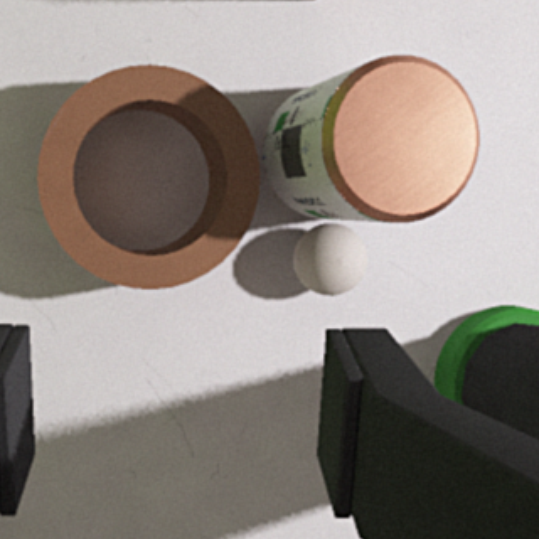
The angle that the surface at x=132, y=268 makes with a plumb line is 90 degrees.
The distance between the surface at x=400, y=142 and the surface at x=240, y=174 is 9 centimetres.
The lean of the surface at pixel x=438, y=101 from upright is 90 degrees.
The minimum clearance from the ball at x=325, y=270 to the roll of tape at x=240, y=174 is 4 centimetres.
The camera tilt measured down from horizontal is 74 degrees.
